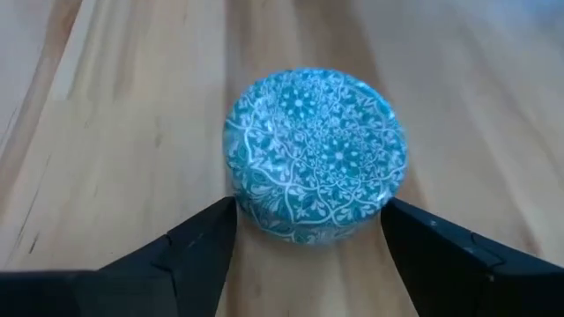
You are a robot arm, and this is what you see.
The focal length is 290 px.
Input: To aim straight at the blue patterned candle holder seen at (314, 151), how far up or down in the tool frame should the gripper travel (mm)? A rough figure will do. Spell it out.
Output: up: twenty-seven millimetres
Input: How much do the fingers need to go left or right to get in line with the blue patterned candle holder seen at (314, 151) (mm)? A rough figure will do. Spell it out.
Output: left: two millimetres
